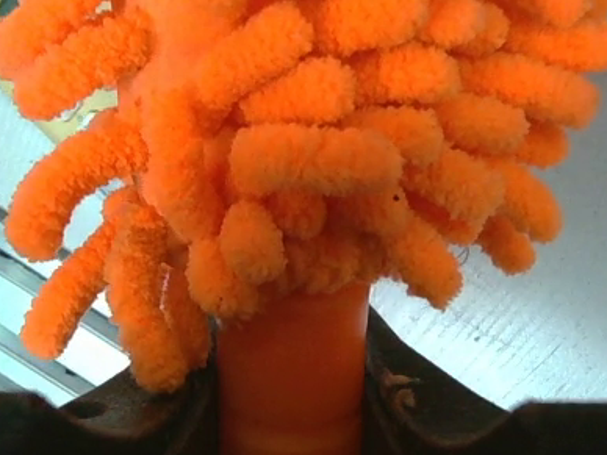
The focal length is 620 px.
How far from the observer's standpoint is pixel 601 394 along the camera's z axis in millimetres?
206

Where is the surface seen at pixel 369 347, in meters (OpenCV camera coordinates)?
(0.011, 0.021, 0.106)

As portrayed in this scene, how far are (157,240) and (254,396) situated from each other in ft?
0.090

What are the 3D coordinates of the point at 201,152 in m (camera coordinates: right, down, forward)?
(-0.013, -0.009, 0.078)

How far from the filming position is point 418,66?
0.078 metres

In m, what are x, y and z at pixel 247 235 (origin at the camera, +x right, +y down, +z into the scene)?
(-0.007, 0.001, 0.076)

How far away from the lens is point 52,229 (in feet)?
0.264

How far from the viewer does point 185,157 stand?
0.076m

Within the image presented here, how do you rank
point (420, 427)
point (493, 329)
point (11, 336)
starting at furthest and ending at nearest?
1. point (11, 336)
2. point (493, 329)
3. point (420, 427)

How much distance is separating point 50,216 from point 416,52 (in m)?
0.051

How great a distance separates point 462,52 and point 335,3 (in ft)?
0.068

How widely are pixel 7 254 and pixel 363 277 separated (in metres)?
0.190

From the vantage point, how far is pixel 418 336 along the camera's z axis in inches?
8.32

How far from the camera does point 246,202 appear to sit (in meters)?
0.079

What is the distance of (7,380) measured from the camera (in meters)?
0.246

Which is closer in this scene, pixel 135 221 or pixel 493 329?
pixel 135 221

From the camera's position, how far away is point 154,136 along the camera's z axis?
0.077 m

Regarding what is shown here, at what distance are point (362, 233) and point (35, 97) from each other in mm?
46

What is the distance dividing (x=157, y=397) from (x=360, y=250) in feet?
0.112

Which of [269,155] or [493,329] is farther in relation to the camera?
[493,329]

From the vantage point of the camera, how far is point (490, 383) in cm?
21.1

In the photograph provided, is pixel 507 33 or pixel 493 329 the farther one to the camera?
pixel 493 329

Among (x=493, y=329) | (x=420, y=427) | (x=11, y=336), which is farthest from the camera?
(x=11, y=336)
